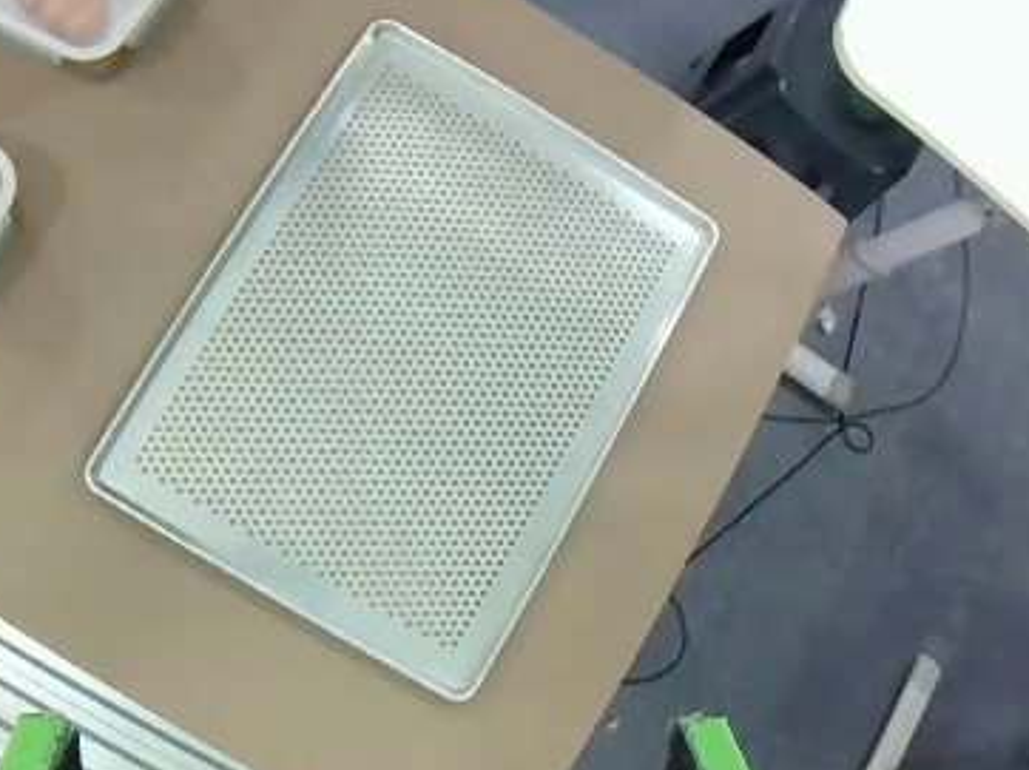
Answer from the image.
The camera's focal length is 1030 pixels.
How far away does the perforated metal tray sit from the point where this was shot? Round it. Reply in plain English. Around 28 inches.
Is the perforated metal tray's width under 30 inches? yes
